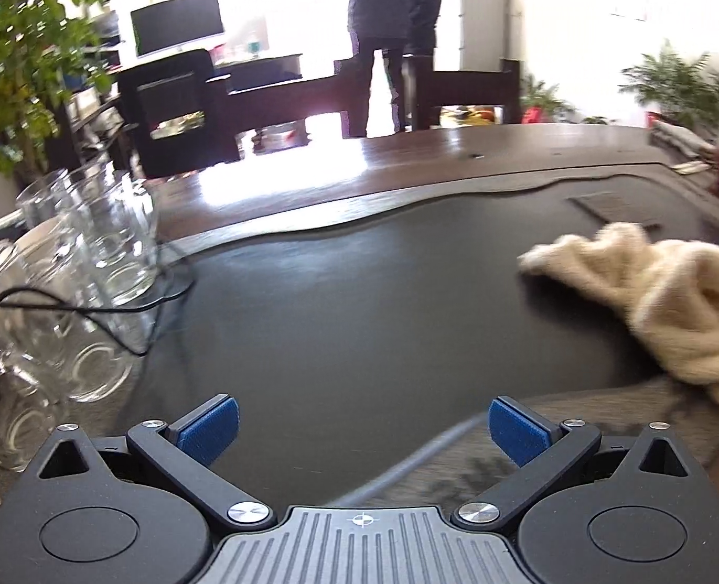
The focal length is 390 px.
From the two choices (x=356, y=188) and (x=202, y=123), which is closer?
(x=356, y=188)

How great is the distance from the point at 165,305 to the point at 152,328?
0.035m

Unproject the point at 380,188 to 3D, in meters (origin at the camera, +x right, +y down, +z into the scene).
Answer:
(0.024, -0.120, 0.443)

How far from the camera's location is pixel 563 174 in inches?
18.86

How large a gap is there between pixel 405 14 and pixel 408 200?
2371mm

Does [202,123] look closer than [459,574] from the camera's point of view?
No

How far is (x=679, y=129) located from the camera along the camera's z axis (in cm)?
67.8

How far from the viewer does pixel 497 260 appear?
1.061 feet

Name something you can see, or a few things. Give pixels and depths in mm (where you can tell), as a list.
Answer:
- towel (675, 302): 199 mm
- black cable (74, 308)

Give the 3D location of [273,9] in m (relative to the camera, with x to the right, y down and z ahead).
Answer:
(-0.614, -2.016, 2.212)

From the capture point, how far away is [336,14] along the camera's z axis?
2.361 meters

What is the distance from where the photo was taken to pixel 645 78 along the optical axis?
1.655 m

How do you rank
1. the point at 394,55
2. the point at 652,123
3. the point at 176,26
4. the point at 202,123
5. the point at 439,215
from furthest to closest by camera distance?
the point at 394,55
the point at 176,26
the point at 202,123
the point at 652,123
the point at 439,215

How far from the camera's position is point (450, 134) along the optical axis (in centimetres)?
60.4

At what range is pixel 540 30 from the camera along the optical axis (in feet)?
8.415

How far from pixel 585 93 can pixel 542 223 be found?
9.838ft

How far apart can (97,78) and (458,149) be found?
118.7 cm

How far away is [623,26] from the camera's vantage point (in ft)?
5.932
